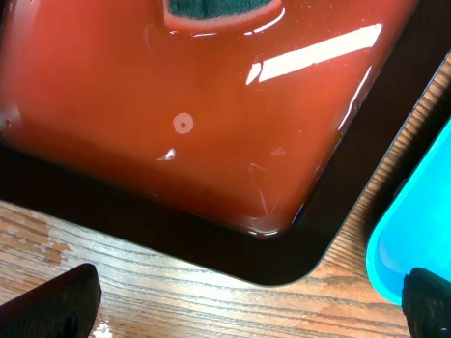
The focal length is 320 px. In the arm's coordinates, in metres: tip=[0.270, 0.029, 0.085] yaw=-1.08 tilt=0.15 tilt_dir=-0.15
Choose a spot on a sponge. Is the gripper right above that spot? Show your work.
Sponge: pixel (194, 14)
Where the gripper would land: (237, 178)
Offset right in the image ≈ -0.020 m
Offset up in the image ≈ 0.084 m
Image right, in the arm's axes = (cos(yaw), sin(yaw)) = (cos(-1.08), sin(-1.08)) = (0.471, -0.882)
Image up, in the arm's axes = (-sin(yaw), cos(yaw)) = (0.882, 0.471)
Move = offset right * image right + offset up * image up = -0.020 * (0.471, -0.882) + 0.084 * (0.882, 0.471) = (0.065, 0.057) m
Goal = tip + move = (0.270, 0.029) + (0.065, 0.057) = (0.335, 0.086) m
Length of the move = sqrt(0.065^2 + 0.057^2) = 0.086 m
Lined up (within 0.02 m)? 0.086 >= 0.02, so no
